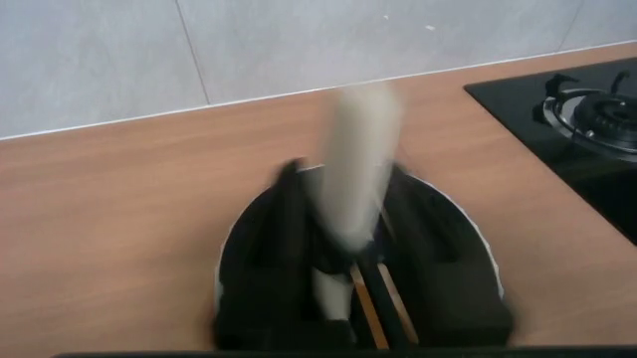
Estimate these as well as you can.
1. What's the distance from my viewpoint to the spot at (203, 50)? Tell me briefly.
It's 55.9 cm away.
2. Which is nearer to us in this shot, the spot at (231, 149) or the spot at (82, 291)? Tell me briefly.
Going with the spot at (82, 291).
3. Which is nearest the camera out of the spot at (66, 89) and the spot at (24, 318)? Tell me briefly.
The spot at (24, 318) is the nearer one.
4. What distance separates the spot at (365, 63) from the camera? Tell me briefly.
That's 64.1 cm.
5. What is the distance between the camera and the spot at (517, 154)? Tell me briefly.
50.8 cm, roughly.
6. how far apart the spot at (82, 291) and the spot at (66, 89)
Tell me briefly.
approx 39.5 cm
